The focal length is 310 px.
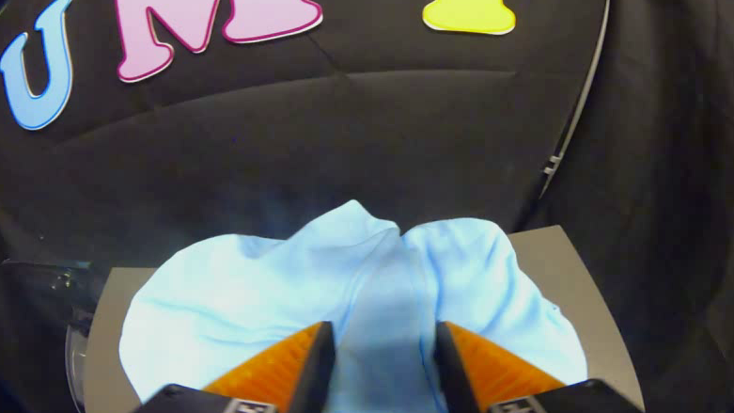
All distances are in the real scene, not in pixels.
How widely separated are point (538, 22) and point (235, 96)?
20.93 inches

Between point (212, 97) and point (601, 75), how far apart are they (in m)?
0.717

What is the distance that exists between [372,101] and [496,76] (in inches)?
8.89

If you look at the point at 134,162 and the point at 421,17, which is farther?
the point at 134,162

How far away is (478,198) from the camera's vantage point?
2.232 feet

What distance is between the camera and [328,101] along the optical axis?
469 millimetres

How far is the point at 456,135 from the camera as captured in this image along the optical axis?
1.792 ft

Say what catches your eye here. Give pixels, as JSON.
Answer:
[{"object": "pale blue cotton shirt", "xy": [351, 277]}]

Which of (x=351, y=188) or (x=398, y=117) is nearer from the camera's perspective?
(x=398, y=117)

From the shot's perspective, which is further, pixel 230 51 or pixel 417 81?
pixel 417 81

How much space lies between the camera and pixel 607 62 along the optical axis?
391 millimetres

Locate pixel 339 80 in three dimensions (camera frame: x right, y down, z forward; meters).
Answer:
(-0.045, -0.226, 0.446)

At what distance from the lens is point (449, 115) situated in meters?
0.514

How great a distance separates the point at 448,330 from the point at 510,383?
5.0 centimetres

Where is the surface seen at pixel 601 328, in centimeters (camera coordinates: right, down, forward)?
(16.1, 9.9, 15.0)

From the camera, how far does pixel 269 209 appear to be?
2.023ft

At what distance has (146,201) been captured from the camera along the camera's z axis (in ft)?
1.806

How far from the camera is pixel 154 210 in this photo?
0.571 m
